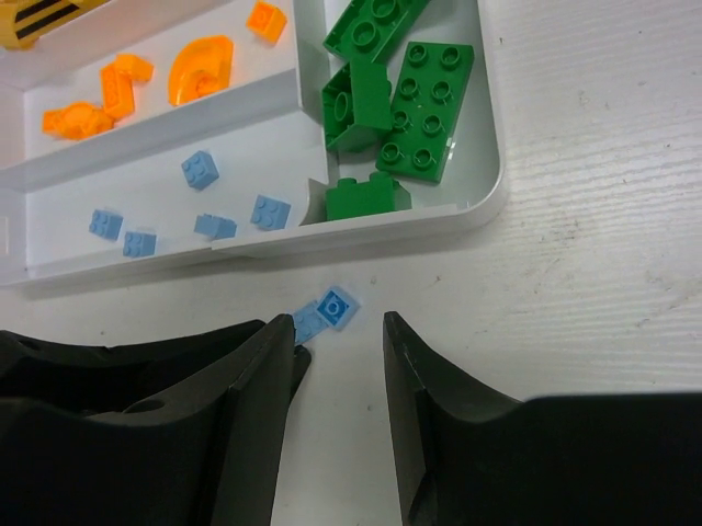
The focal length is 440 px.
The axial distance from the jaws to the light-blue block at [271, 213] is 8.7 centimeters.
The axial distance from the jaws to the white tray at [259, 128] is 13.8 centimeters.
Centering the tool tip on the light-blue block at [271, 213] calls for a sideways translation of 3.7 centimeters to the left.
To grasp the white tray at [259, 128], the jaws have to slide left.
